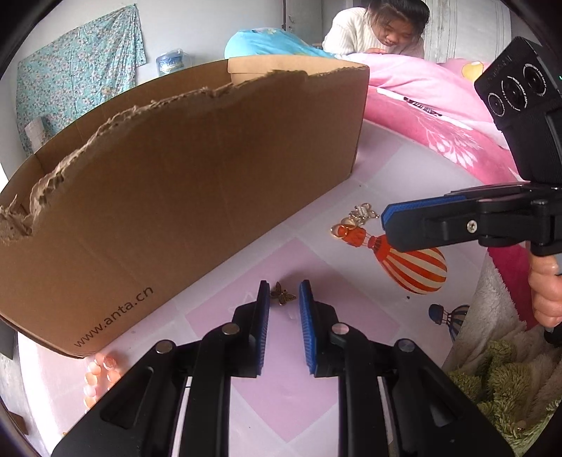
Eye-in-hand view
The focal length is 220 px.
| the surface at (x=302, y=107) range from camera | 10.8 cm |
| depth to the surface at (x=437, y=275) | 13.2 cm |
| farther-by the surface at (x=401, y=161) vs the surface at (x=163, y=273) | 10.8 cm |
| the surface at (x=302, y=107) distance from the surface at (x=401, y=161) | 17.2 cm |
